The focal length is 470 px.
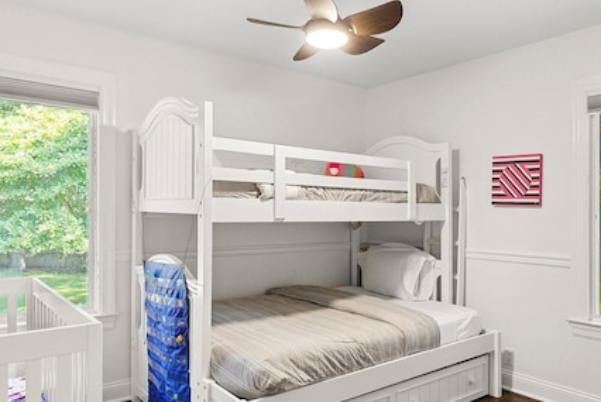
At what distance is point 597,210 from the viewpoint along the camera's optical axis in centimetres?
288

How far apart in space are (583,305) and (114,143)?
3.22 meters

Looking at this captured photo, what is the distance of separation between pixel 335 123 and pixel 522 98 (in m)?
1.65

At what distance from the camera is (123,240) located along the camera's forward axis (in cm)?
321

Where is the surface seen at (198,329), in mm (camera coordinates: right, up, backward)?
(-501, -636, -2324)

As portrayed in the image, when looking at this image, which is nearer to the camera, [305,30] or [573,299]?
[305,30]

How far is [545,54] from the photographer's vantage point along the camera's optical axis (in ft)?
10.2

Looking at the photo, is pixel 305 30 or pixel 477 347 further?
pixel 477 347

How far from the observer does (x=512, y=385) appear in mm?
3245

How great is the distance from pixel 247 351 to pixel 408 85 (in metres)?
2.81

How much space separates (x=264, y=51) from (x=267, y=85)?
384 mm

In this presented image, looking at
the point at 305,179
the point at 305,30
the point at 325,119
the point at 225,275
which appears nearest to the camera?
the point at 305,30

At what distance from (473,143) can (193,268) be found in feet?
7.62

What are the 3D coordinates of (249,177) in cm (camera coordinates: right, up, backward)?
(-28, 13, -259)

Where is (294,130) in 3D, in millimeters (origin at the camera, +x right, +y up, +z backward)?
(-47, 603, -4061)

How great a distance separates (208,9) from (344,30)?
0.98m

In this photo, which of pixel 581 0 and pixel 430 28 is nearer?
pixel 581 0

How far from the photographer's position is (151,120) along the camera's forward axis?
2.94 metres

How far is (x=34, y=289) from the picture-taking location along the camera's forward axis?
89.5 inches

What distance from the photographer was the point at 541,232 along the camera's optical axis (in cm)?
311

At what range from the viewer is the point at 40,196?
10.0 feet

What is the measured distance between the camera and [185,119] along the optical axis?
249 centimetres

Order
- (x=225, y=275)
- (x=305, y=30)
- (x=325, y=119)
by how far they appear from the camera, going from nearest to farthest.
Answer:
(x=305, y=30) < (x=225, y=275) < (x=325, y=119)
